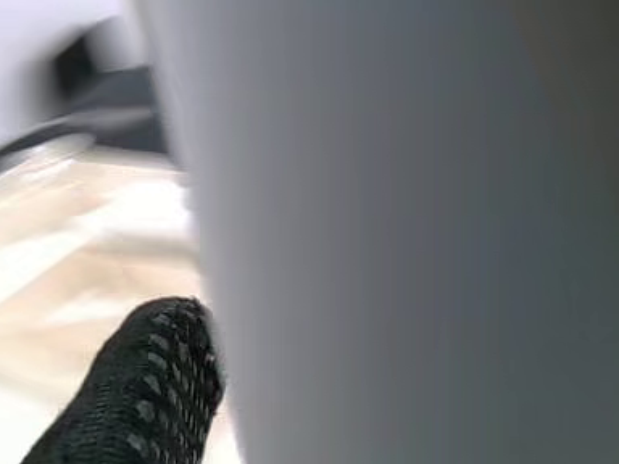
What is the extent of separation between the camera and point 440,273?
0.160 ft

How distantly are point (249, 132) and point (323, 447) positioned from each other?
1.17 inches

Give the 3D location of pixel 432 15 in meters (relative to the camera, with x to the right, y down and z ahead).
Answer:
(0.008, -0.013, 0.041)

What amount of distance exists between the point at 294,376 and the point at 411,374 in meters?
0.01

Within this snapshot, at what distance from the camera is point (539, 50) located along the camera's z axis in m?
0.04

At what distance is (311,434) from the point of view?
0.06 m

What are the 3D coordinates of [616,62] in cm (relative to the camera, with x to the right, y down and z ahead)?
(1.9, -1.0, 4.1)

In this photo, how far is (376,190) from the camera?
4.7cm

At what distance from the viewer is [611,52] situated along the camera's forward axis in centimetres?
4.1

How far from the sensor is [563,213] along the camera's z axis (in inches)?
1.81

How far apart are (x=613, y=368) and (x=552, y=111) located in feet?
0.07

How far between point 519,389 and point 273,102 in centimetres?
2.9

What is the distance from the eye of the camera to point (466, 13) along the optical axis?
41 mm

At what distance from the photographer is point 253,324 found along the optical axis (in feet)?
0.19

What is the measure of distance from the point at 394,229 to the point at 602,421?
2.4 centimetres

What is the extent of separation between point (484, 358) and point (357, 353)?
0.01m

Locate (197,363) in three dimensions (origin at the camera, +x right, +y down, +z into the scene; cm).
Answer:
(-1.4, 1.7, 8.1)

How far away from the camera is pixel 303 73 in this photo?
0.04 metres
